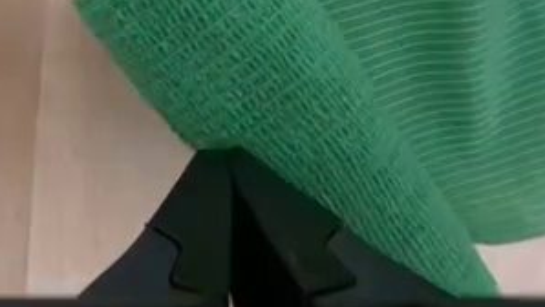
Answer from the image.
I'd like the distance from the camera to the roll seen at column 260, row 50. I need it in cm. 10.4cm or so.
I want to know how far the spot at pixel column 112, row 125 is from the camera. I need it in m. The camera is 0.132m from the spot at pixel column 112, row 125.
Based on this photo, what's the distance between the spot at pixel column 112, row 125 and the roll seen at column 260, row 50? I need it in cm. About 4.6cm, straight-line.
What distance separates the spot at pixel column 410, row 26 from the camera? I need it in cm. Roughly 15.1cm.
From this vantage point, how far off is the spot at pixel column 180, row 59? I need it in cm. I'd estimate 10.2cm.
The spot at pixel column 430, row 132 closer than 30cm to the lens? yes
